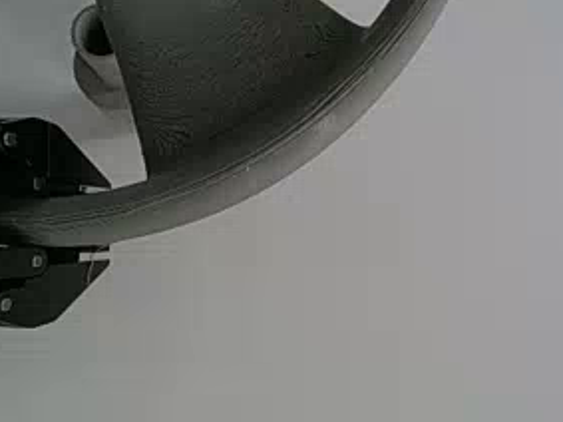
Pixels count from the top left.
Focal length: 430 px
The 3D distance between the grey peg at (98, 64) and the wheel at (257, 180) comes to 194 mm.
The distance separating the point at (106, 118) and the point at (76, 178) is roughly 261 mm.
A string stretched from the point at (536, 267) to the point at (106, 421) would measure 380 mm.
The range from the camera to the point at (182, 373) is 341 mm.
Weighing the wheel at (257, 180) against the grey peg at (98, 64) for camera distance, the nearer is the wheel.
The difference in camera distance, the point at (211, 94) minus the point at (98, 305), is -211 mm.
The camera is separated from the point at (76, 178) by 132 mm.
